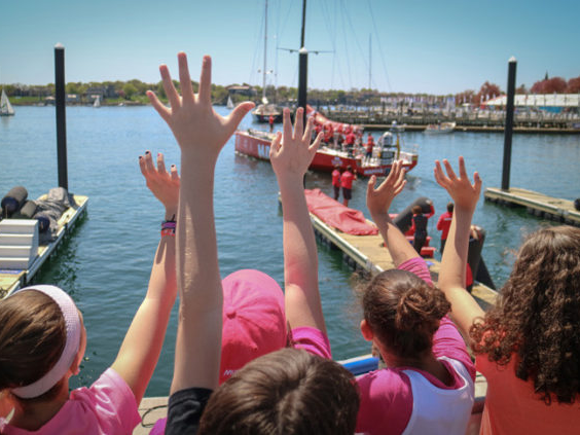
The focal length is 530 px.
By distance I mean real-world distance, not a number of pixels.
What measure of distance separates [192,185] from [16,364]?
641mm

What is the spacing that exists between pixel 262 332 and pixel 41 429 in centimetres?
79

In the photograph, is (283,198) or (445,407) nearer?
(445,407)

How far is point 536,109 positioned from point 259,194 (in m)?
68.8

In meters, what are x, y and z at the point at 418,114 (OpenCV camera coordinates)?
(18.71, -15.08, 78.05)

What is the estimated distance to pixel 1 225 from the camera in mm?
9203

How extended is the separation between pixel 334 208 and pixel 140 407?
36.7ft

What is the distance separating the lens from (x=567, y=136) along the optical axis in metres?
61.1

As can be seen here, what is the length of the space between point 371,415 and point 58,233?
11370mm

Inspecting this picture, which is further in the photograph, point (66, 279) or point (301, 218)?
point (66, 279)

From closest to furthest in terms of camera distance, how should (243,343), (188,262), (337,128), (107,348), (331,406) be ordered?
(331,406) → (188,262) → (243,343) → (107,348) → (337,128)

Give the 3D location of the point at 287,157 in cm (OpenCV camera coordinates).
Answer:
(-1, -23, 203)

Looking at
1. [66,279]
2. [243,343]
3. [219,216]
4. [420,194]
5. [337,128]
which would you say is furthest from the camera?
[337,128]

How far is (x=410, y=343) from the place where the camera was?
5.41ft

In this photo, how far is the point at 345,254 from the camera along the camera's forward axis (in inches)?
465

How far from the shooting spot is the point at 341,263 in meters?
11.7

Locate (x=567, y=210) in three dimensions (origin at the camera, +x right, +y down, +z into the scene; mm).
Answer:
(8279, -217, 16112)

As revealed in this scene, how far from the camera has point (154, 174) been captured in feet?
7.00

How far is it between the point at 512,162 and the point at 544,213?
19.9 m

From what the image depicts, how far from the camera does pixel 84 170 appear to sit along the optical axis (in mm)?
28947

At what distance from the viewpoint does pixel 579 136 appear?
60.7m

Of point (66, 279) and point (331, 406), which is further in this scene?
point (66, 279)

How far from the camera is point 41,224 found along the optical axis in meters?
10.7
